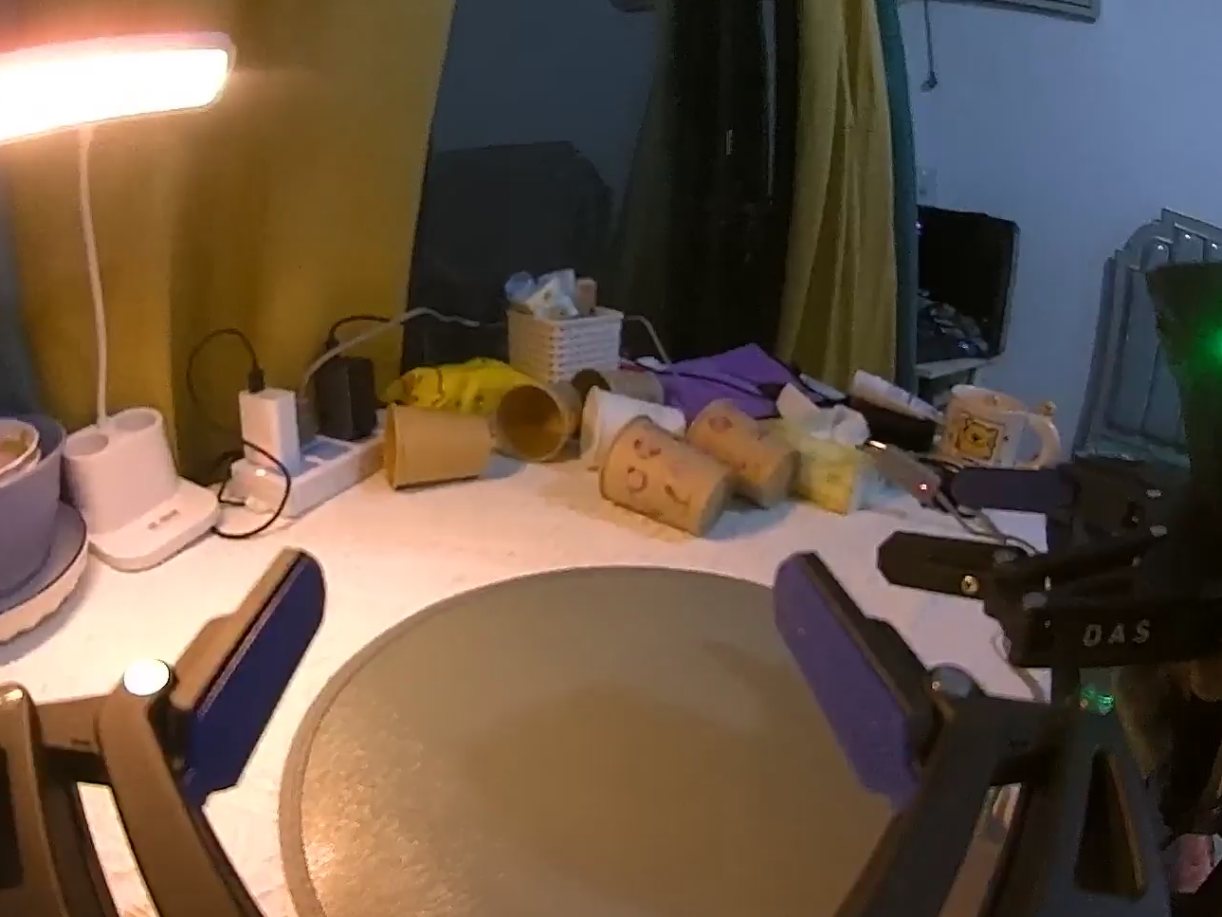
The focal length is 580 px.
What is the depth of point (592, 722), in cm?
23.2
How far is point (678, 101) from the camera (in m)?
1.15
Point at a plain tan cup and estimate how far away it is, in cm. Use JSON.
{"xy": [535, 422], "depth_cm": 53.7}
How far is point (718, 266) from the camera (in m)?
1.15
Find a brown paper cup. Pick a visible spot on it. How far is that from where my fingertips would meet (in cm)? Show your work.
Where the fingertips would meet: at (542, 551), depth ≈ 13.1 cm
Brown paper cup: at (655, 473), depth ≈ 39.8 cm
Forward = object depth − fingertip depth = 39.8 − 13.1 = 26.7 cm
Right of the fingertips ≈ 7.8 cm
Down from the fingertips ≈ 1.6 cm
Distance = √(forward² + right² + down²) = √(26.7² + 7.8² + 1.6²) = 27.9 cm
